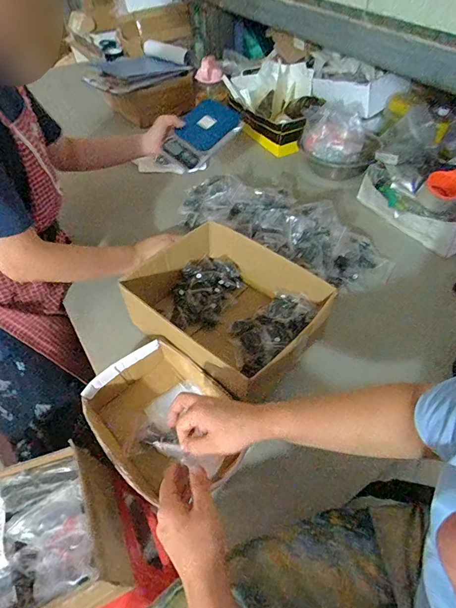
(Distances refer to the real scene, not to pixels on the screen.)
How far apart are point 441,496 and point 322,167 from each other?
97.7cm

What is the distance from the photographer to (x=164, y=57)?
1.445 meters

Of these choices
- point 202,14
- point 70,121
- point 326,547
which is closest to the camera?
point 326,547

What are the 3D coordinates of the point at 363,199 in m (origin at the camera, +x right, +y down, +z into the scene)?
(0.385, -0.298, 1.016)

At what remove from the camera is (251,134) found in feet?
4.099

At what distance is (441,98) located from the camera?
106.6cm

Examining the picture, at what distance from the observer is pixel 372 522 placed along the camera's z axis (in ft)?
1.517

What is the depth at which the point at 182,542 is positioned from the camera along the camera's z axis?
353mm

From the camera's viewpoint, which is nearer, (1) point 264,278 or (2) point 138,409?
(2) point 138,409

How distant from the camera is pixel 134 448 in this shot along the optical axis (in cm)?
58.2

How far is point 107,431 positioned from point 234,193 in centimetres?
66.2

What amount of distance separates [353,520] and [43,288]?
70.4cm

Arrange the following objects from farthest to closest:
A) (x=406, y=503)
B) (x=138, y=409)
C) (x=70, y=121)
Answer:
(x=70, y=121)
(x=138, y=409)
(x=406, y=503)

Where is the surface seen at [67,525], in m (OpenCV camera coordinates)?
(-0.288, 0.398, 0.641)

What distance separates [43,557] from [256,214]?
0.796 meters

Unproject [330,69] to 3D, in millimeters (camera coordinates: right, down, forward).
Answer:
(359, -818, 1241)

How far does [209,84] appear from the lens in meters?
1.276

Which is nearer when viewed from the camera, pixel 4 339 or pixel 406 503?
pixel 406 503

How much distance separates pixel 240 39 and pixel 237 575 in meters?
1.933

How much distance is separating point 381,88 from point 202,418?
46.03 inches

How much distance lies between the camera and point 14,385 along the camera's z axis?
802 mm

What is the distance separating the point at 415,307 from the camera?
0.792m

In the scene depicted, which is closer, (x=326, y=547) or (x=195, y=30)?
(x=326, y=547)
